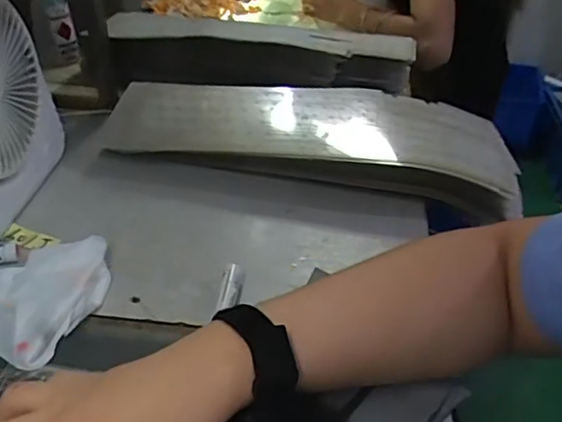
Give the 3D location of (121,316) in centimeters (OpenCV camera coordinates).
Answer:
(-12.6, 8.3, 44.3)

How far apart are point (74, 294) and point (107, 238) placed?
8.6 centimetres

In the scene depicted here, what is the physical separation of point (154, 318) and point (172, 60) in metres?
0.451

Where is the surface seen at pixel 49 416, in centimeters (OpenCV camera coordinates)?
(-12.4, 11.0, 30.3)

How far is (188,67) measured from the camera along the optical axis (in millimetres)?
785

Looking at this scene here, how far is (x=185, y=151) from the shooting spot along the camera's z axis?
1.902ft

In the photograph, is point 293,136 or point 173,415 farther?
point 293,136

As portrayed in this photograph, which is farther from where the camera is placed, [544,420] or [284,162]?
[544,420]

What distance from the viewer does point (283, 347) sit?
31.6 cm

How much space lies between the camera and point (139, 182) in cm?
59.5

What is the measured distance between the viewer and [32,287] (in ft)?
1.437

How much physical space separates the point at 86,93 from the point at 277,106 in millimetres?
285

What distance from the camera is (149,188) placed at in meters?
0.586

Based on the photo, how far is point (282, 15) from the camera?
1169mm

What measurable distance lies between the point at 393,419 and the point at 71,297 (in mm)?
251

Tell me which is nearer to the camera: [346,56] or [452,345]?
[452,345]

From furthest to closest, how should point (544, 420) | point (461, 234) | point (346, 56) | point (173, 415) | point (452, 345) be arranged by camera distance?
1. point (544, 420)
2. point (346, 56)
3. point (461, 234)
4. point (452, 345)
5. point (173, 415)

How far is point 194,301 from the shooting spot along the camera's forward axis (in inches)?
17.90

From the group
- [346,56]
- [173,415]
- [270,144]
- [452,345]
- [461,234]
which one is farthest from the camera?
[346,56]

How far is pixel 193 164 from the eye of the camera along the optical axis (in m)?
0.612

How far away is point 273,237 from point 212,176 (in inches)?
4.67

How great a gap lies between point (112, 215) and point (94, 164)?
10.0cm

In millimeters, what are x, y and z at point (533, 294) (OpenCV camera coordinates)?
(156, 52, 345)
